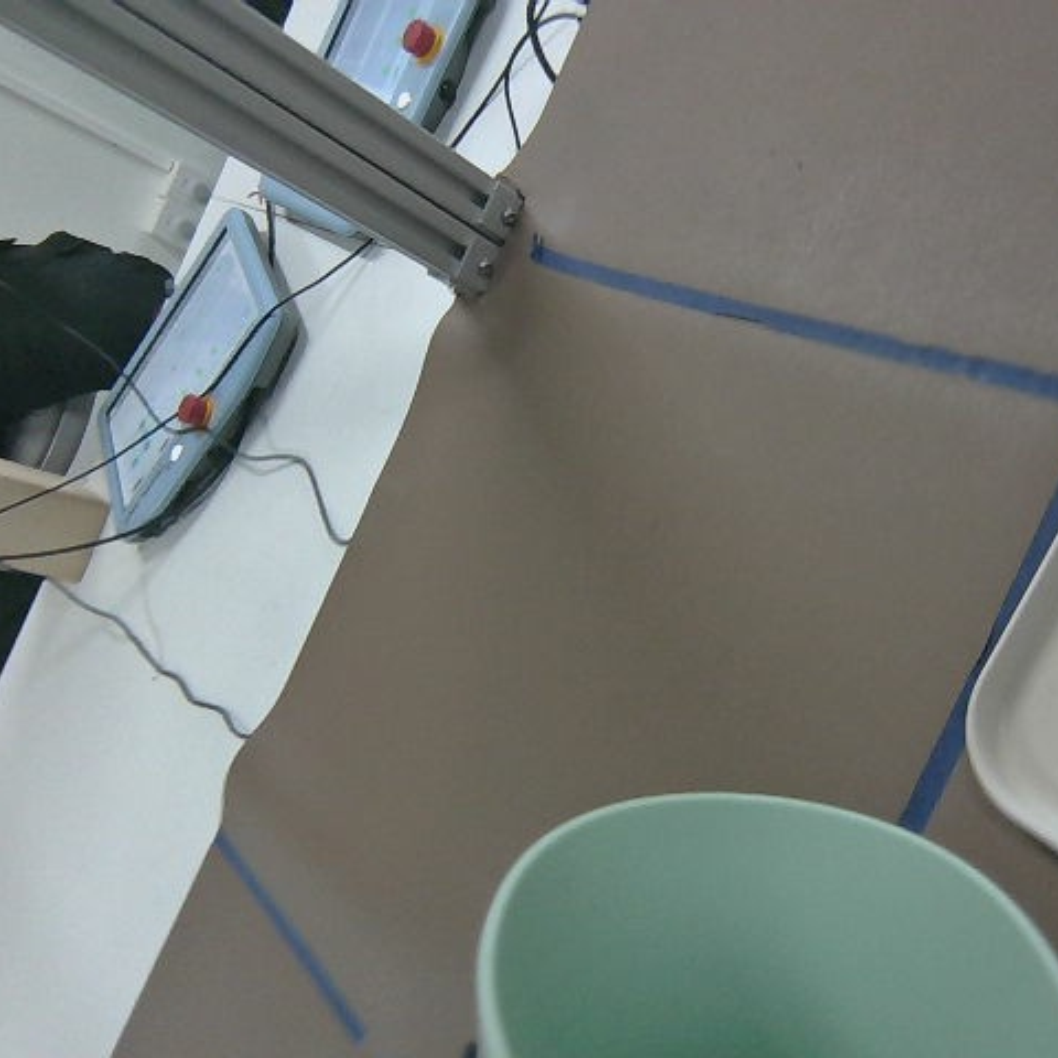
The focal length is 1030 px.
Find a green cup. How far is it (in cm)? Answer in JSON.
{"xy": [759, 880], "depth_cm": 18.0}
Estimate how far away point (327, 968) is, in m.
0.464
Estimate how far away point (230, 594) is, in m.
0.828
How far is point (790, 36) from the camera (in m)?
0.573
